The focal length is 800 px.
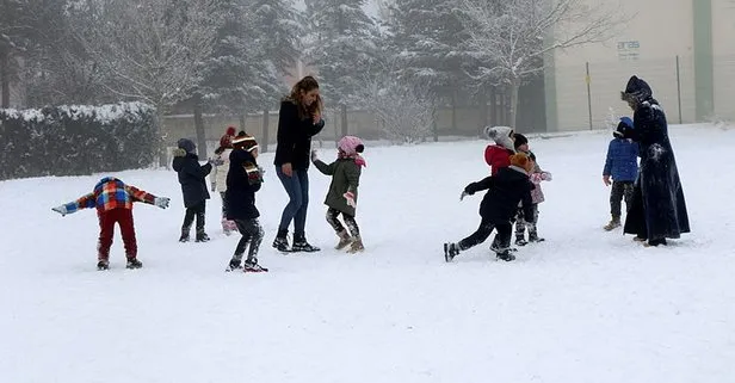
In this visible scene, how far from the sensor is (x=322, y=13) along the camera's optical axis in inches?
1743

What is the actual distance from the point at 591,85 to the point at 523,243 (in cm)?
2610

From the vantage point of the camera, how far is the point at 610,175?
10.0m

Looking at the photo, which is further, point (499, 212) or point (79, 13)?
point (79, 13)

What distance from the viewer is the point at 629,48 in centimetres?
3341

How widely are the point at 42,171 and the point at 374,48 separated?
2406 cm

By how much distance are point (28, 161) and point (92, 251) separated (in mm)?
11472

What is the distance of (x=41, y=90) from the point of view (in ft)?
114

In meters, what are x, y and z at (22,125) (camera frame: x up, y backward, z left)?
(1.68, -20.44, 8.86)

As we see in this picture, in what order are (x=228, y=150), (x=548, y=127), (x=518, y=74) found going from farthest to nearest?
(x=548, y=127) → (x=518, y=74) → (x=228, y=150)

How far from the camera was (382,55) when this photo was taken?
4209 centimetres

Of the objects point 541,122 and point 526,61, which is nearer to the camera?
point 526,61

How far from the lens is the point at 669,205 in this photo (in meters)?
8.17

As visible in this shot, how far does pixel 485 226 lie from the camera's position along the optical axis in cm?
820

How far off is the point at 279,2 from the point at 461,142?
1532cm

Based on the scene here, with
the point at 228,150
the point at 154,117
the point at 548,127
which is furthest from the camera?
the point at 548,127

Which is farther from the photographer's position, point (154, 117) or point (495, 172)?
point (154, 117)

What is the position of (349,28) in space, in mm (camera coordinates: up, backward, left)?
(8879, -43281, 1005)

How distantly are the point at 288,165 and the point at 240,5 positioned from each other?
90.9 feet

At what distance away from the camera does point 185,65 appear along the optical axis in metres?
27.2

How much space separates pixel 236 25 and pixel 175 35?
6.27m

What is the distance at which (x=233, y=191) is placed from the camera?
8.26 metres

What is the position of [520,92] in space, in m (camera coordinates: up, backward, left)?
(4.97, -40.00, -7.70)
